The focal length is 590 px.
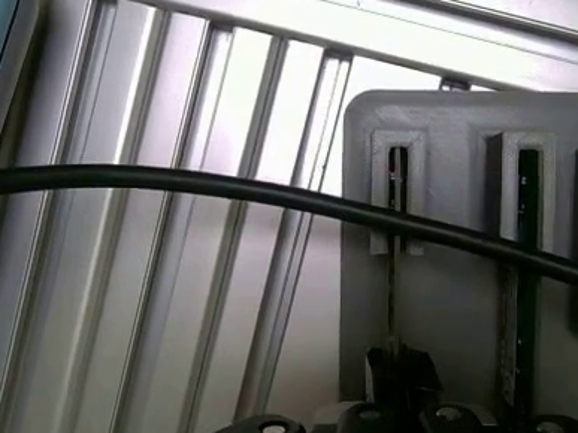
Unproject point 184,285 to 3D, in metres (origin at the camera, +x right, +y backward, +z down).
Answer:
(-0.035, -0.204, 0.023)

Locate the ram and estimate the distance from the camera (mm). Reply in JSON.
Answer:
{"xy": [389, 290], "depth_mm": 188}

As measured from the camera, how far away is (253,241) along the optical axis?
200mm

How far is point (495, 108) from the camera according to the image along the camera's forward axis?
18.1 centimetres

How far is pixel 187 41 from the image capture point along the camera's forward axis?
0.20 metres

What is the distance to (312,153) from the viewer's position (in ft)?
0.65

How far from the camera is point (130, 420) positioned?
21.0 cm

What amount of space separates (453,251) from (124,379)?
119 millimetres

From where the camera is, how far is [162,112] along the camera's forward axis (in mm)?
202

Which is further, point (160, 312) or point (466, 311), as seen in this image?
point (160, 312)

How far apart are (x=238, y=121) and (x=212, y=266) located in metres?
0.05

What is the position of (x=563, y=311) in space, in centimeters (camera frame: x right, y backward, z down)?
(8.7, -17.8, 3.0)

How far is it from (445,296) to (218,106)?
9.7 centimetres

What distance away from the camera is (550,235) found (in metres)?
0.16

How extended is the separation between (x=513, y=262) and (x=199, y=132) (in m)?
0.11

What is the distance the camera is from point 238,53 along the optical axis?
0.20 metres

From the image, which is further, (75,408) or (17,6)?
(75,408)

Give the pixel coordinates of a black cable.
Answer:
(172, 182)
